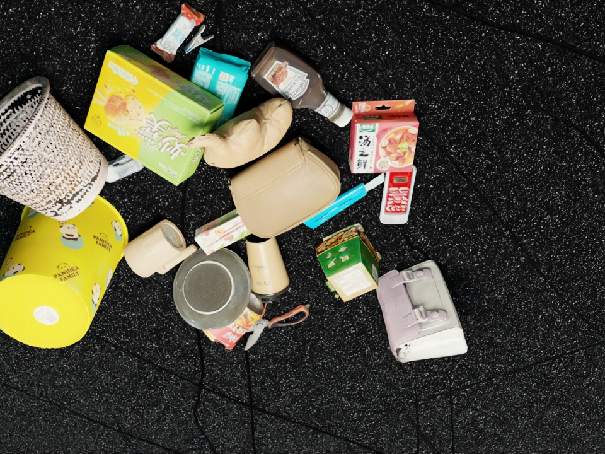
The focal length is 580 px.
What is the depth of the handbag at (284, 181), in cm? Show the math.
Opposite edges: (241, 220), (334, 162)
Real span across the view ~ 20.9 cm
Span in the image = sqrt((334 - 241)**2 + (220 - 162)**2) = 110 px
Distance = focal length * real span / span in the image = 580 * 20.9 / 110 = 110.2 cm
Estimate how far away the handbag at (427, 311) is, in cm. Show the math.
Opposite edges: (412, 266), (436, 357)
Real span across the view ~ 19.8 cm
Span in the image = sqrt((436 - 412)**2 + (357 - 266)**2) = 94 px
Distance = focal length * real span / span in the image = 580 * 19.8 / 94 = 122.2 cm
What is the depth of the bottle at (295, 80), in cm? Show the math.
Opposite edges: (258, 57), (350, 119)
Real span across the view ~ 19.5 cm
Span in the image = sqrt((350 - 258)**2 + (119 - 57)**2) = 111 px
Distance = focal length * real span / span in the image = 580 * 19.5 / 111 = 101.9 cm
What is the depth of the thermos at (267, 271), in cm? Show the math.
Opposite edges: (262, 238), (273, 300)
Real span across the view ~ 13.3 cm
Span in the image = sqrt((273 - 262)**2 + (300 - 238)**2) = 63 px
Distance = focal length * real span / span in the image = 580 * 13.3 / 63 = 122.4 cm
